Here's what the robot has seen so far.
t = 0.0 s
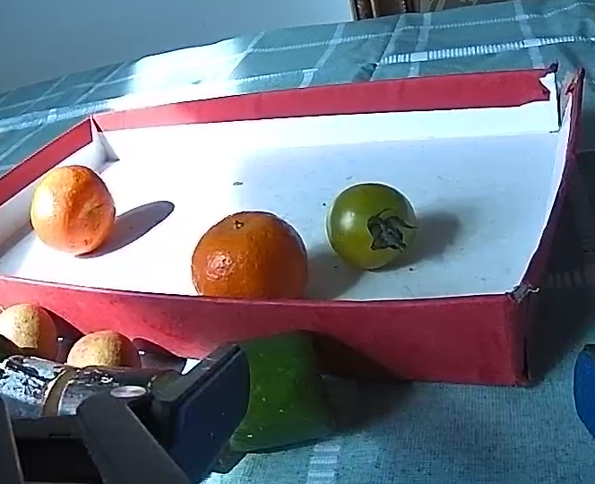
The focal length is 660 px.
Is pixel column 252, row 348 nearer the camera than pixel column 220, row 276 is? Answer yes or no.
yes
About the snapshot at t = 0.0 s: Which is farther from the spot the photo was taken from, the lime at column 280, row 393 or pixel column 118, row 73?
pixel column 118, row 73
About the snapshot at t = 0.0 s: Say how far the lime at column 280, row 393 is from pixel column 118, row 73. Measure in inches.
24.4
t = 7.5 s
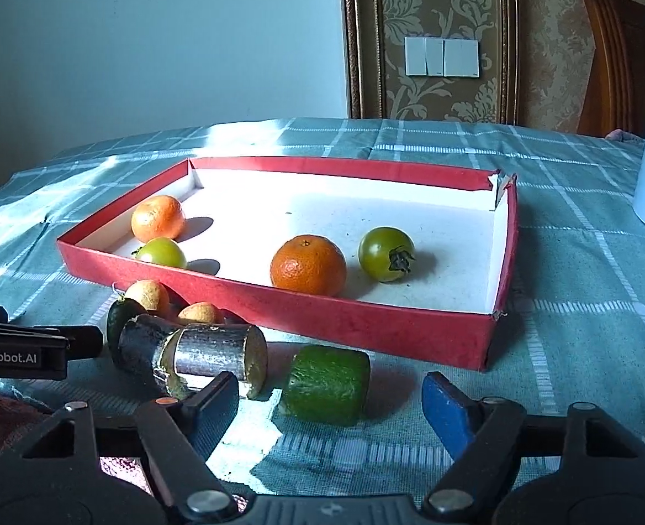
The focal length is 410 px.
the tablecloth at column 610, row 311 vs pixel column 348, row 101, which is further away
pixel column 348, row 101
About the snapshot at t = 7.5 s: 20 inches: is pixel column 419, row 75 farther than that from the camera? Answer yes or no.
yes
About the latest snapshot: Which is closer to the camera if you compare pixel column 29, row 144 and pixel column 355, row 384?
pixel column 355, row 384
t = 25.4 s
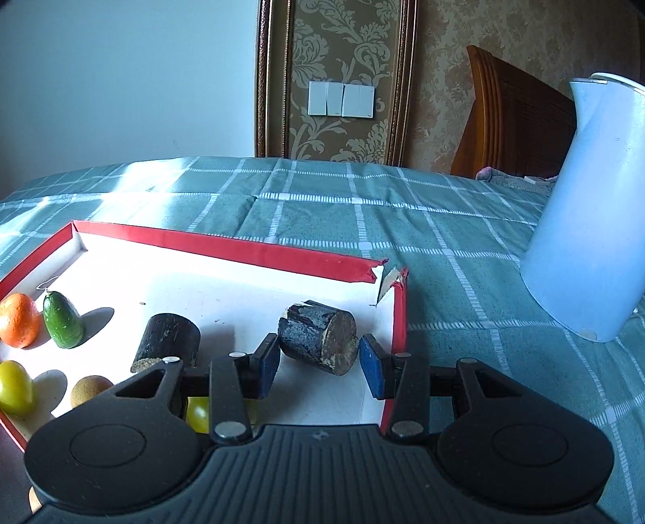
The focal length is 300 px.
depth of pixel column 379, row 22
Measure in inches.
22.5
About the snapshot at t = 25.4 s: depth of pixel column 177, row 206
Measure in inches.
13.5
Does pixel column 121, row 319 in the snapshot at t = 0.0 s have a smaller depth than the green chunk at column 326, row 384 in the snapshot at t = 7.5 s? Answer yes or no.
no
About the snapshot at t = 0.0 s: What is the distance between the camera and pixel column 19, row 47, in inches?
38.5
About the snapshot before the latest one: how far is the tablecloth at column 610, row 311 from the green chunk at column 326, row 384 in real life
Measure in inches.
7.5
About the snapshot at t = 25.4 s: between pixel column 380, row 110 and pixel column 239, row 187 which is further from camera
pixel column 380, row 110
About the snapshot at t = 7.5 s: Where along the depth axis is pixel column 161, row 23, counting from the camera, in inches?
31.2
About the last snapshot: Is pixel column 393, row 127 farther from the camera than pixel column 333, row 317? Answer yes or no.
yes
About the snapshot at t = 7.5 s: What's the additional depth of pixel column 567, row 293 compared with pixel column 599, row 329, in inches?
1.3
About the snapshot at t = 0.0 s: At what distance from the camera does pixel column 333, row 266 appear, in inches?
10.9
